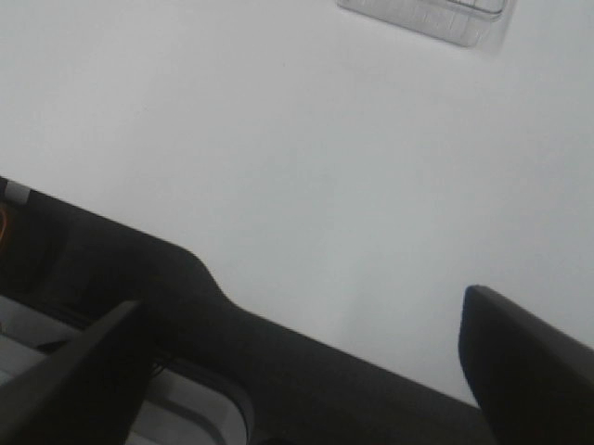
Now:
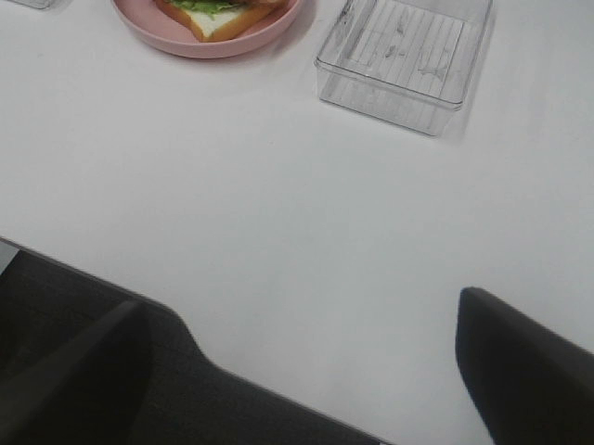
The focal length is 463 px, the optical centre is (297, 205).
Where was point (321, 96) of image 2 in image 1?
[339, 2]
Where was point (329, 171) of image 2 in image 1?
[346, 96]
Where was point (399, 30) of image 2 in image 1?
out of view
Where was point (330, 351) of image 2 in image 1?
[346, 291]
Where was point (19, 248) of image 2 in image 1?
[37, 191]
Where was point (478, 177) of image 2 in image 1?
[513, 97]
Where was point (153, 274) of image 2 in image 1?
[169, 218]
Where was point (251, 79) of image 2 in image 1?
out of view
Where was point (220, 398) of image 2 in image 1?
[242, 333]
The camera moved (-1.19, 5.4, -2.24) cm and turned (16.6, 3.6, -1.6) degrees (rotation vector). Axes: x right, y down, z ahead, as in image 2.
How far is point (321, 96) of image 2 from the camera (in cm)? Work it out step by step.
Same point in image 1: (339, 2)
Lens distortion: small
Corrected for the turn = (339, 2) rotated by (-16.6, -3.6, 1.6) degrees = (311, 149)
Parallax in y = 149 - 96 = 53 px
Pixels from centre = 149 - 205 = -56 px
Depth = (focal length * move down - pixels from centre * move ahead) / parallax = (463 * 5.4 - (-56) * (-2.24)) / 53 = (2500.2 - 125.44) / 53 = 2374.76 / 53 = 44.8 cm
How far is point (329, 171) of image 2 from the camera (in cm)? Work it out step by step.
Same point in image 1: (346, 96)
Lens distortion: small
Corrected for the turn = (346, 96) rotated by (-16.6, -3.6, 1.6) degrees = (317, 233)
Parallax in y = 233 - 171 = 62 px
Pixels from centre = 233 - 205 = 28 px
Depth = (focal length * move down - pixels from centre * move ahead) / parallax = (463 * 5.4 - 28 * (-2.24)) / 62 = (2500.2 - (-62.72)) / 62 = 2562.92 / 62 = 41.3 cm
